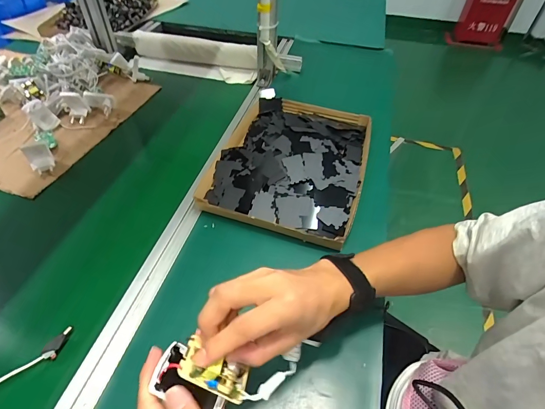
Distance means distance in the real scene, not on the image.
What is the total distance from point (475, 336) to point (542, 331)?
365 millimetres

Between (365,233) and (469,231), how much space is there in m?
1.177

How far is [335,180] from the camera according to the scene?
0.543m

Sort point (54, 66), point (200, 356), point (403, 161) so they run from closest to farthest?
point (200, 356) < point (54, 66) < point (403, 161)

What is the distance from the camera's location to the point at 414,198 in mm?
1647

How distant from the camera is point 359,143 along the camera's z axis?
65.7 cm

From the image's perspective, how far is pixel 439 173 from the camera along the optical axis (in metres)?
1.801

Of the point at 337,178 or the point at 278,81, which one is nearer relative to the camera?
the point at 337,178

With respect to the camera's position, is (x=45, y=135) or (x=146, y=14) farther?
(x=146, y=14)

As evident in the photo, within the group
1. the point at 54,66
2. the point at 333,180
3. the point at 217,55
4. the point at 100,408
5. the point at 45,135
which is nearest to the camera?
the point at 100,408

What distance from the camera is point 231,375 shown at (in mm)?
256

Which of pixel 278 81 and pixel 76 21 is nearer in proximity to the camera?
pixel 278 81

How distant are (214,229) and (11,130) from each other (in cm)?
51.5

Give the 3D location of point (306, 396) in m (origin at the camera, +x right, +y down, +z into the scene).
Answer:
(0.039, 0.214, 0.362)

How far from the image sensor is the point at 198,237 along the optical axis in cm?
50.5

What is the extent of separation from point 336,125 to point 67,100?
0.576m

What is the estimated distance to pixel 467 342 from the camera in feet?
1.941

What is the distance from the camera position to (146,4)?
3.616 feet

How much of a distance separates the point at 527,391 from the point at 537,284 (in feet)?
0.313

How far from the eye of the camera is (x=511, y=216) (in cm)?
34.3

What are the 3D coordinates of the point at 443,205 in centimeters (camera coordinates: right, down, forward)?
(89.0, 0.7, 168.9)

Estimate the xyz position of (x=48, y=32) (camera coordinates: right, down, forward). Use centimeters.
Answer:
(-67.3, -51.5, 97.4)

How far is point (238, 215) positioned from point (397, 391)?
0.340 meters
